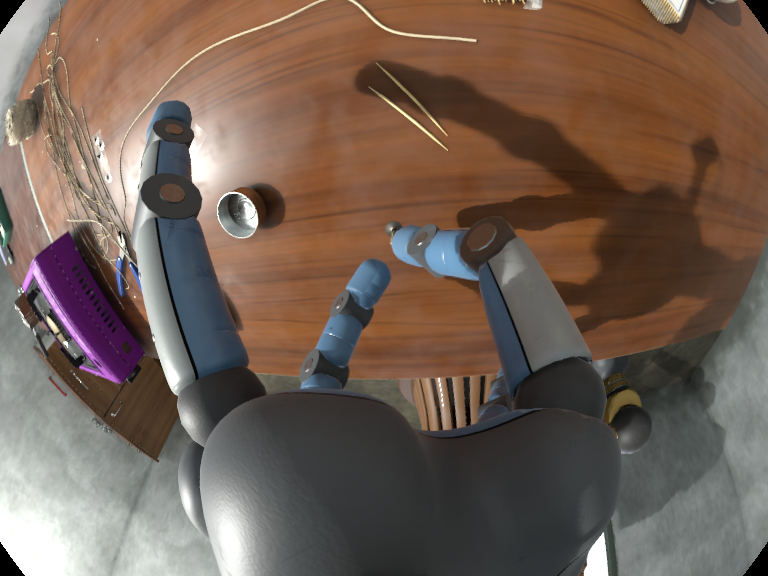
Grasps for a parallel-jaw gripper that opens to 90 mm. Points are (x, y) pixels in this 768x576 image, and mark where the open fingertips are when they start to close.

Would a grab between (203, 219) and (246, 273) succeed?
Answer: No

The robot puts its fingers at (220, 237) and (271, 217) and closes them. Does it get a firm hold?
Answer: No

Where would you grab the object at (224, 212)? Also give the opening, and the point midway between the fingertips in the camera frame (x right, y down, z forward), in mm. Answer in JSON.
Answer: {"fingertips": [[216, 176], [254, 251]], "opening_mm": 71, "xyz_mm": [-120, -59, 197]}

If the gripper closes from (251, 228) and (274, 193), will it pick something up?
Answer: No

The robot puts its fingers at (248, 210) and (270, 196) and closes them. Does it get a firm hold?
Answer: Yes

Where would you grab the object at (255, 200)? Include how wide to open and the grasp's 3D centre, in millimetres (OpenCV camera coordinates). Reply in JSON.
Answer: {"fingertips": [[246, 209], [271, 193]], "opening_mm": 28, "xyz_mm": [-95, -66, 189]}

